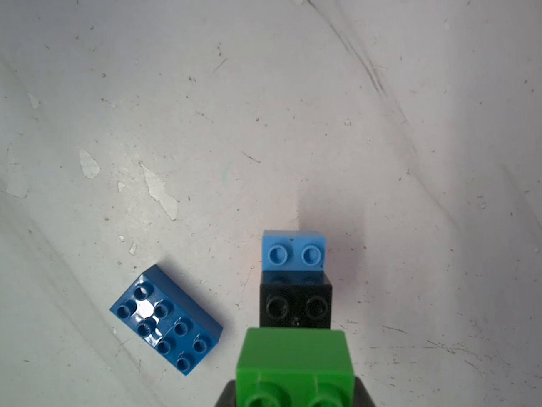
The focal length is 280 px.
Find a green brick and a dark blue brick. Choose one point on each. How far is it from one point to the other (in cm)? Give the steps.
Green brick: pixel (293, 364), depth ~ 7.3 cm
Dark blue brick: pixel (155, 307), depth ~ 17.4 cm
Difference across the image ~ 8.6 cm
Depth difference = 17.4 - 7.3 = 10.1 cm
Straight-line distance = sqrt(difference across the image**2 + depth difference**2) = sqrt(8.6**2 + 10.1**2) = 13.3 cm
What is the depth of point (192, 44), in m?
0.173
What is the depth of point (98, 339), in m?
0.199
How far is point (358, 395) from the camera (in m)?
0.073
